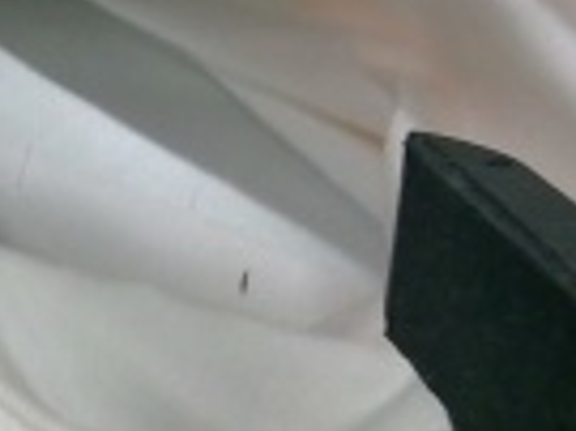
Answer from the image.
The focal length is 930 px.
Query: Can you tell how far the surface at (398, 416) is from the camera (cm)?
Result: 15.4
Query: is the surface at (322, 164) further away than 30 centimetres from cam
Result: No.
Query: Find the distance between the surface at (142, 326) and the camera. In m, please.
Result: 0.158
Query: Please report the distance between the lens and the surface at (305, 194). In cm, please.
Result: 21.2
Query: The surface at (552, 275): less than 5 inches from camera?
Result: Yes.
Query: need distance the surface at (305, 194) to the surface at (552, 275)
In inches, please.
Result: 5.2
